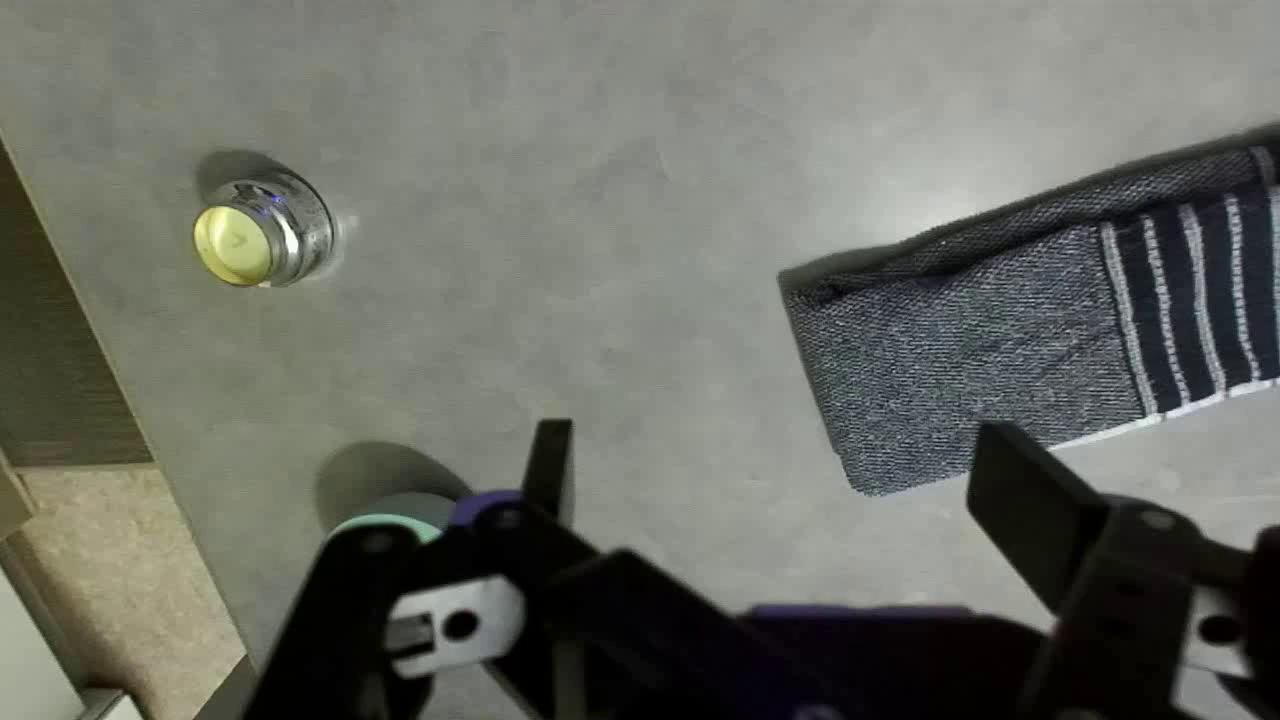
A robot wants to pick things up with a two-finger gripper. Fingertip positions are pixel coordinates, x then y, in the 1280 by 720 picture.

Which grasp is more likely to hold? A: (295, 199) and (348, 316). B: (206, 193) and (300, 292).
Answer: B

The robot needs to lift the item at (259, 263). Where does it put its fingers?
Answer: [[229, 173], [299, 289]]

